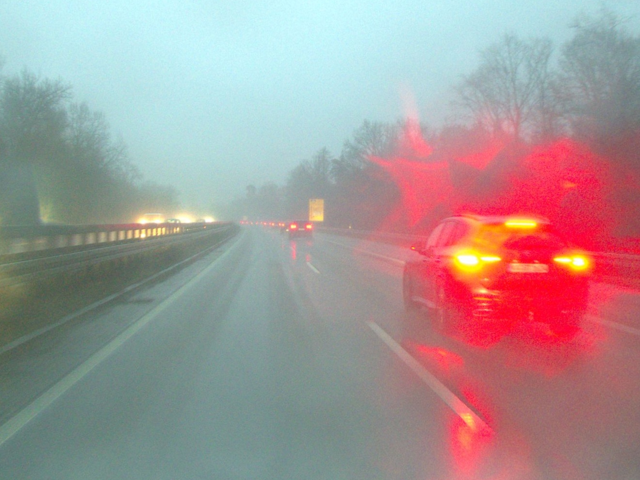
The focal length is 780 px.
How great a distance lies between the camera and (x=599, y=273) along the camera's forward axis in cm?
909

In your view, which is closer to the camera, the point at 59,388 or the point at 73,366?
the point at 59,388

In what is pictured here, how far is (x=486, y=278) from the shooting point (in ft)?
29.6

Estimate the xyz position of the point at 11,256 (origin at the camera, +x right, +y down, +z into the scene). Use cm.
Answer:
(-482, 25, 1205)

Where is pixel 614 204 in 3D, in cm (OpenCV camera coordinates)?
(331, -39, 896)

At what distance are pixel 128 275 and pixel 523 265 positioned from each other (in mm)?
11769

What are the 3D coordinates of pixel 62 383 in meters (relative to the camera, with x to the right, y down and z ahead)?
(-2.38, 1.27, 7.20)

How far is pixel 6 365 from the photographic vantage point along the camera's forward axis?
27.0 feet

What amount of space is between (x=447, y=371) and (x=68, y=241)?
10412mm

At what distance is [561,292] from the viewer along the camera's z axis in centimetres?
907

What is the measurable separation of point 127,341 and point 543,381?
16.6ft

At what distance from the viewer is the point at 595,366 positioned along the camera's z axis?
8.95 m

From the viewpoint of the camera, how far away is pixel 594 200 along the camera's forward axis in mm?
9063

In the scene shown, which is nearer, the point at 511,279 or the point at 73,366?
the point at 73,366

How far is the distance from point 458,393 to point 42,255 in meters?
8.64

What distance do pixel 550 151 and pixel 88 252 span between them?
11.4 m

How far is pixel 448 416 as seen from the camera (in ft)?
21.3

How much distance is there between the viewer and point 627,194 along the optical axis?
8992mm

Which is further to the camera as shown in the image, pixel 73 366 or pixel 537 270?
pixel 537 270

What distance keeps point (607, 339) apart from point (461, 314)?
5.47ft

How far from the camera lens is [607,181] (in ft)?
29.4

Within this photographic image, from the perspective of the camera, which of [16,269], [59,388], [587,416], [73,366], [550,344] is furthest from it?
[16,269]

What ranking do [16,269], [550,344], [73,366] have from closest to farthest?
[73,366] → [550,344] → [16,269]
